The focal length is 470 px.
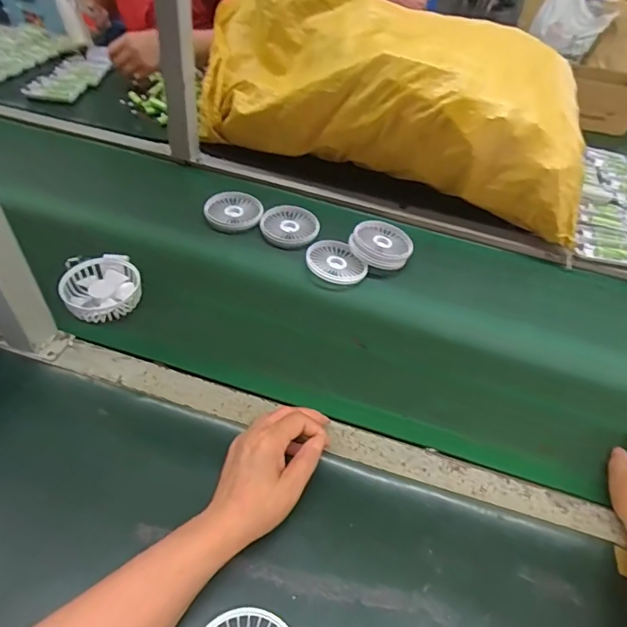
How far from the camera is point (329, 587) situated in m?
0.40

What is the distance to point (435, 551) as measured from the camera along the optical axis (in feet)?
1.38

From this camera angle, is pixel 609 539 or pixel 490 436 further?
pixel 490 436

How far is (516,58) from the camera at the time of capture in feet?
2.25

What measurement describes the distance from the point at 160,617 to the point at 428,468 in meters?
0.27

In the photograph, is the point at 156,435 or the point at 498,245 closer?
the point at 156,435

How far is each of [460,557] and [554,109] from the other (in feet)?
2.04

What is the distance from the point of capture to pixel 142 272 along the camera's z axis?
0.58m

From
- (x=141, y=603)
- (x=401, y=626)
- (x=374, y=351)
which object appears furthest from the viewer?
(x=374, y=351)

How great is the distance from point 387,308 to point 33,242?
1.443 feet

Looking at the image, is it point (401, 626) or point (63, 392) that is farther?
point (63, 392)

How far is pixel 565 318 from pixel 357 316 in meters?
0.31

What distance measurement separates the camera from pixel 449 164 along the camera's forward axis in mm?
711

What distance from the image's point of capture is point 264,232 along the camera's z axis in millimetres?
698

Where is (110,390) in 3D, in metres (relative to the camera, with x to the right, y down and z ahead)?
(-0.210, 0.080, 0.487)

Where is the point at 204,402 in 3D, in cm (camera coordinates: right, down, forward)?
(-11.5, 9.4, 49.6)

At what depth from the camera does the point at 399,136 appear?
71.1 centimetres

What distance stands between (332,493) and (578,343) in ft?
1.48

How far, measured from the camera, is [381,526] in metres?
0.43

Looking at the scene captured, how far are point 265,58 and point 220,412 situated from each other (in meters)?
0.67

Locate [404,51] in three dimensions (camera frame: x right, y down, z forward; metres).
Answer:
(0.133, -0.382, 0.684)

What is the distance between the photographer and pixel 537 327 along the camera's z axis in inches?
27.22

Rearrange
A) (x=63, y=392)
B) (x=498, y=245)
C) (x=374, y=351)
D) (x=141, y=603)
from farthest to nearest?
(x=498, y=245) → (x=374, y=351) → (x=63, y=392) → (x=141, y=603)
